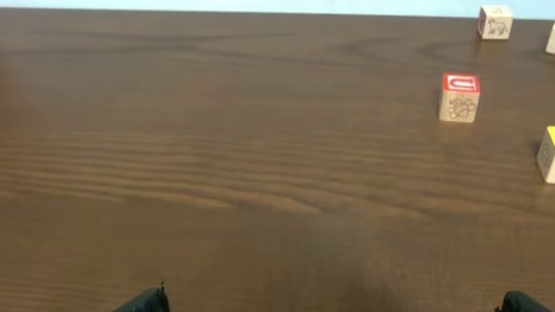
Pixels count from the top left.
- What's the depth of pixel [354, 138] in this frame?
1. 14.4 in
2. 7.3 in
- 1.
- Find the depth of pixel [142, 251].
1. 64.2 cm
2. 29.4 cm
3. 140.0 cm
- 2.
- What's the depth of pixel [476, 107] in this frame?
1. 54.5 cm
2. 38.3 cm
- 2.
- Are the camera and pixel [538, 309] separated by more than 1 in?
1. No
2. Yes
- 2.
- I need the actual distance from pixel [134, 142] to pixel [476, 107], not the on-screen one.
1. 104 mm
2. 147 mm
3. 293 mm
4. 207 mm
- 3.
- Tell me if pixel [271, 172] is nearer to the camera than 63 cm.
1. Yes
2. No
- 1.
